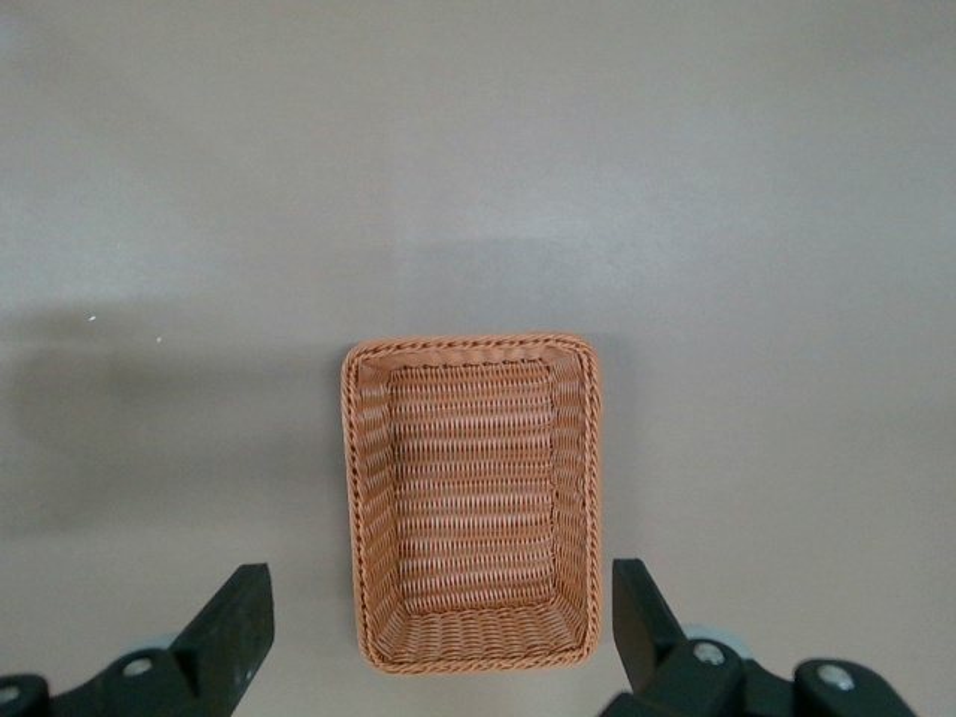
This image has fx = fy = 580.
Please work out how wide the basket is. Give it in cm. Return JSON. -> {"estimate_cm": 24.1}
